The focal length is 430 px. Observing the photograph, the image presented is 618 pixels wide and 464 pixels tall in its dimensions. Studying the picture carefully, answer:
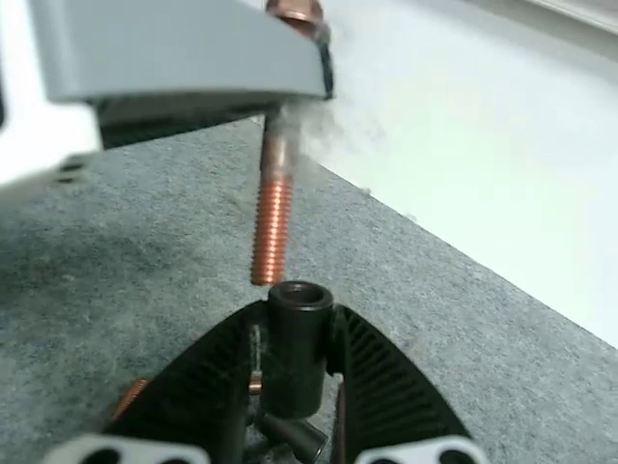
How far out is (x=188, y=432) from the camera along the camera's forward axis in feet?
0.26

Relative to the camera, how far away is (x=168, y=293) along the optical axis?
287 millimetres

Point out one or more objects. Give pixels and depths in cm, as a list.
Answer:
- dark sleeve [300,438]: 22.0 cm
- black sleeve [297,342]: 11.9 cm

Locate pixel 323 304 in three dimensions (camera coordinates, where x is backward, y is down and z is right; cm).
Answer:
(-12.1, 2.0, 0.1)

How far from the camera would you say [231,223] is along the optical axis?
37.7 cm

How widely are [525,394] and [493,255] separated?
0.17 meters

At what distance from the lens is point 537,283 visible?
44.7 cm

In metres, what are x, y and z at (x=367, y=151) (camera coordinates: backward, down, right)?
(-0.515, -0.096, 0.056)

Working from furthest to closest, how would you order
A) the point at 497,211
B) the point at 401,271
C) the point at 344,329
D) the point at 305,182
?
the point at 305,182 → the point at 497,211 → the point at 401,271 → the point at 344,329

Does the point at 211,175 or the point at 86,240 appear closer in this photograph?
the point at 86,240

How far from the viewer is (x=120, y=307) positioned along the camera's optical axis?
10.44 inches

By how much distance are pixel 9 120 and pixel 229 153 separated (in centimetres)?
45.0

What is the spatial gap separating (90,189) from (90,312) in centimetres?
13.5

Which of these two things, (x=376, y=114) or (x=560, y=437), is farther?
(x=376, y=114)

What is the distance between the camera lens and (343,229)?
434 mm

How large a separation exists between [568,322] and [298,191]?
0.981ft

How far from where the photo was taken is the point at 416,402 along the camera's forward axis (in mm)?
89

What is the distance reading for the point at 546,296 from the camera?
445mm
